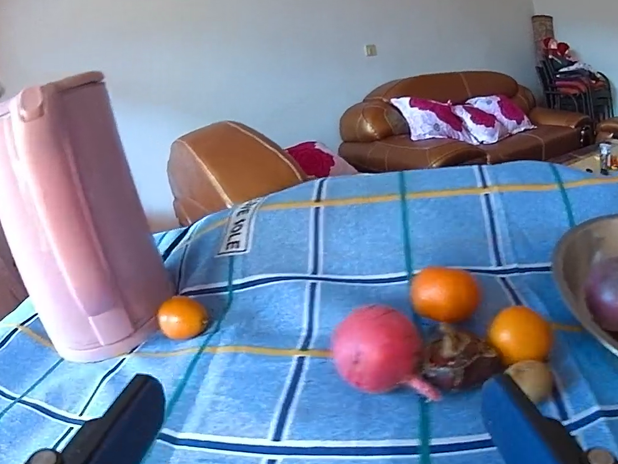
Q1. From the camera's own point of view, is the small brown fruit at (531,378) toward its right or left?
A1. right

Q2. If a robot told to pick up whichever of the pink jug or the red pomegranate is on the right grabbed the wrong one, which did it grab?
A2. the pink jug

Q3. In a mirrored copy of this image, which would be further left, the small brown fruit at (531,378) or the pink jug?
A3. the small brown fruit

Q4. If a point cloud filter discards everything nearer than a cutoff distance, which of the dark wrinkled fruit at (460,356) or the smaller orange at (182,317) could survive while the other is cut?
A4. the smaller orange

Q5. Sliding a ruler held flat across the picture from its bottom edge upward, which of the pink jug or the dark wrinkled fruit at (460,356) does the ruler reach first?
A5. the dark wrinkled fruit

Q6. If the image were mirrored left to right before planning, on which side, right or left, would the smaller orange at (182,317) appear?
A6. right

